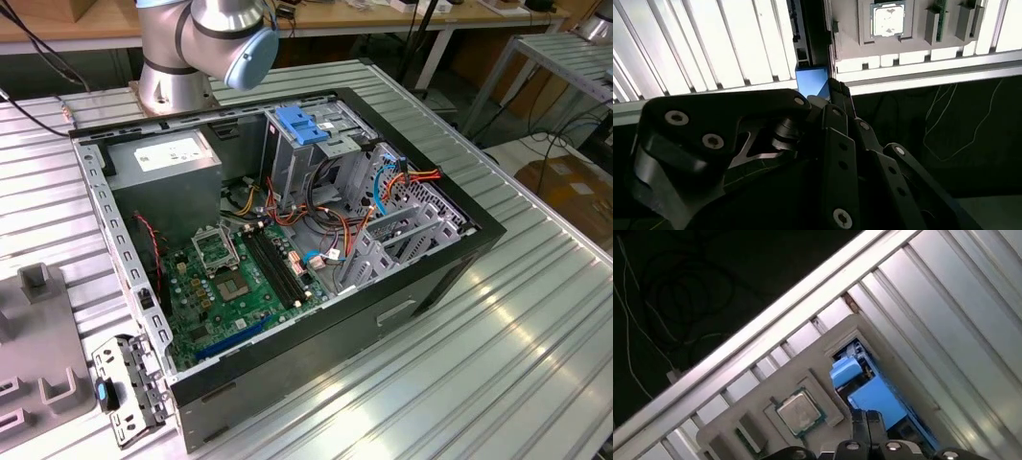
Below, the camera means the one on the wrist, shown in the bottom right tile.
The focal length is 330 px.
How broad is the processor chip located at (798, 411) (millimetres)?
34 mm
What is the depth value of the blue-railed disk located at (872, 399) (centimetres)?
17.4 cm
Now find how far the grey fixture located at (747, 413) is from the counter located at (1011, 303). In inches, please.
11.3 in
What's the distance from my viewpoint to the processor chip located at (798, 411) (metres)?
0.310 m
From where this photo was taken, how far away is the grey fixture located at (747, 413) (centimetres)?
32.0 cm
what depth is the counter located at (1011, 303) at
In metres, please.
0.330 m
